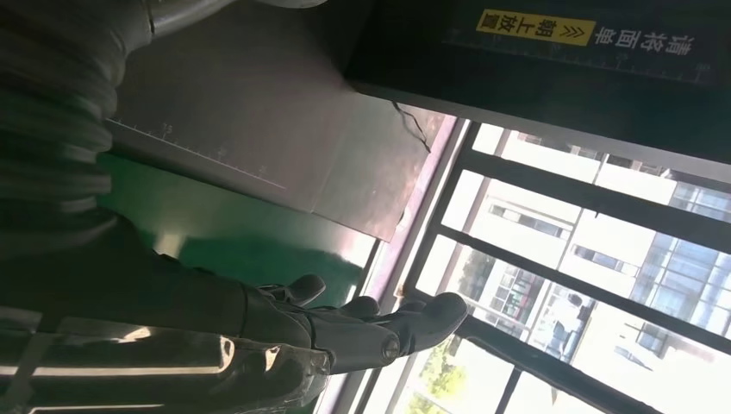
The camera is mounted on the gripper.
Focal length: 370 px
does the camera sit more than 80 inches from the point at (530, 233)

Yes.

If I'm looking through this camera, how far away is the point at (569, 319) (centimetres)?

261.2

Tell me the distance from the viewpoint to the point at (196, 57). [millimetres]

244

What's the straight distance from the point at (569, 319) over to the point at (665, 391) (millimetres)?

639

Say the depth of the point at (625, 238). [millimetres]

2631

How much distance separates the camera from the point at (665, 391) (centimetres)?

228.7

